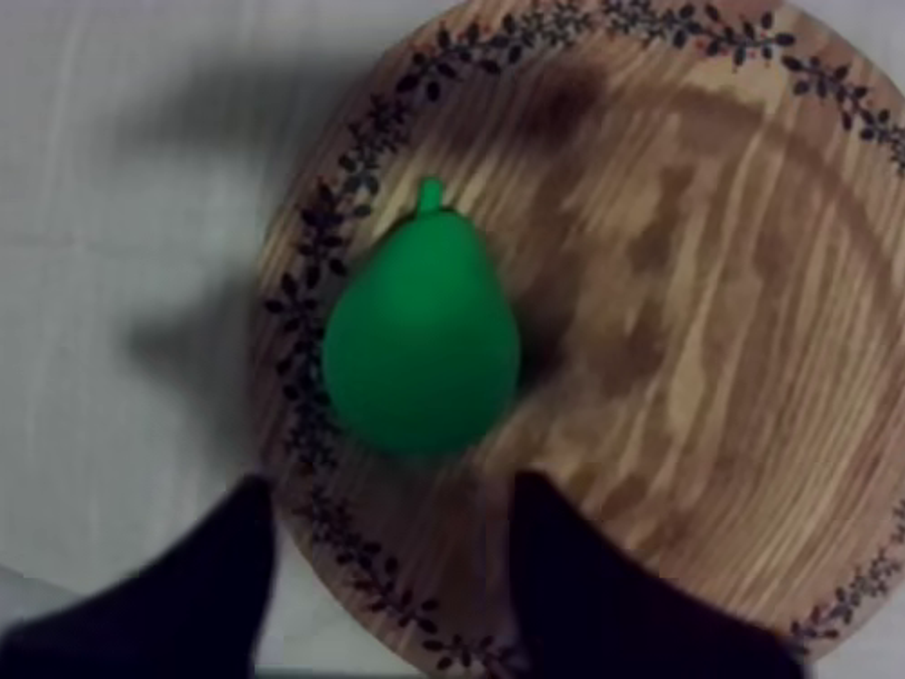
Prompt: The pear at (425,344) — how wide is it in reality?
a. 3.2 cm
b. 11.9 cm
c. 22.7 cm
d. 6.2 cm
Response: d

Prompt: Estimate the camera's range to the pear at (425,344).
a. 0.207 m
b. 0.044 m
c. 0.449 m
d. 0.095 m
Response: a

